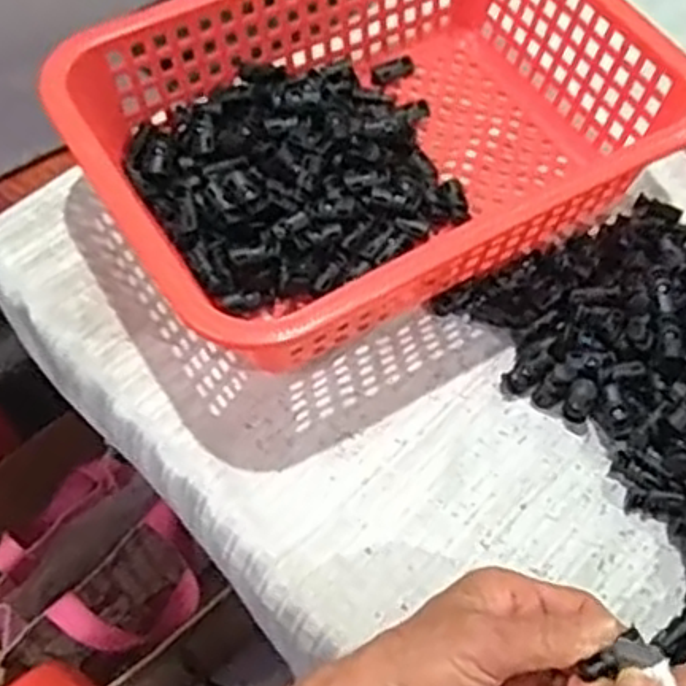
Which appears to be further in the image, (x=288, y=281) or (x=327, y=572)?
(x=288, y=281)

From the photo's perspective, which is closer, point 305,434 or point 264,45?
point 305,434

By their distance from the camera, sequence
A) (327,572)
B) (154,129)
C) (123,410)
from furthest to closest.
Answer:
(154,129) → (123,410) → (327,572)

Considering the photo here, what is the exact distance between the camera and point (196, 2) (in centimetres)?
51.2

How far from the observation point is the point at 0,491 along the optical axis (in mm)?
823

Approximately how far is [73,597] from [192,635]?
98 mm

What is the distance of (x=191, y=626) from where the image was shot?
29.90 inches

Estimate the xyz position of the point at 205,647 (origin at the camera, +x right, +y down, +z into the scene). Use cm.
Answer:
(-11.0, 24.4, 75.3)

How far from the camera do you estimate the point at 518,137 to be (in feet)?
1.856

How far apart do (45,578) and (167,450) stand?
0.408 meters

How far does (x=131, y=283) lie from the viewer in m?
0.513

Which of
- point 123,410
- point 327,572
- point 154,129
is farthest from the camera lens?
point 154,129

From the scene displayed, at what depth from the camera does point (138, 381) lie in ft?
1.583

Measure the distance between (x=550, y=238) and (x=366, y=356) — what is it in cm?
12.1

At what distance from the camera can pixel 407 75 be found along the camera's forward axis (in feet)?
1.931

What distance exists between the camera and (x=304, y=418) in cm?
47.3

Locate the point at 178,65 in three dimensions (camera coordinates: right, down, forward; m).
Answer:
(-0.088, -0.149, 0.528)

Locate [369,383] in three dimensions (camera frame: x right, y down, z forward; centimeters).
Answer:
(1.4, 2.1, 48.2)

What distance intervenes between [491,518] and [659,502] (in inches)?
3.16

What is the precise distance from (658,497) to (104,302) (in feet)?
0.977

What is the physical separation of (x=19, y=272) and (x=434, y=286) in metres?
0.220

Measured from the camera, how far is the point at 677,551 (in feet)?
1.420

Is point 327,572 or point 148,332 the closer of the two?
point 327,572
